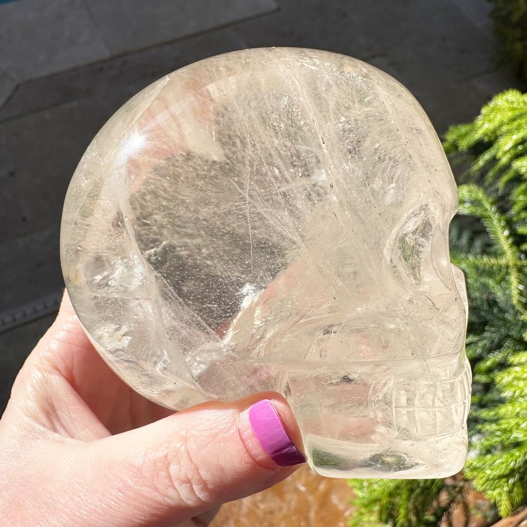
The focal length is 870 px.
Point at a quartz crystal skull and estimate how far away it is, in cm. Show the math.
Pixel: (280, 256)
Opposite edges: (128, 103), (465, 455)
Span in pixels = √((465 − 128)² + (455 − 103)²) = 487 px
Physical span ≈ 9.6 cm
Depth = focal length × physical span ÷ span in pixels = 870 × 9.6 ÷ 487 = 17.1 cm
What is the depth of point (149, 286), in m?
0.17
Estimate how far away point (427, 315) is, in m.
0.17
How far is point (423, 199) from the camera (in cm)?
17.3
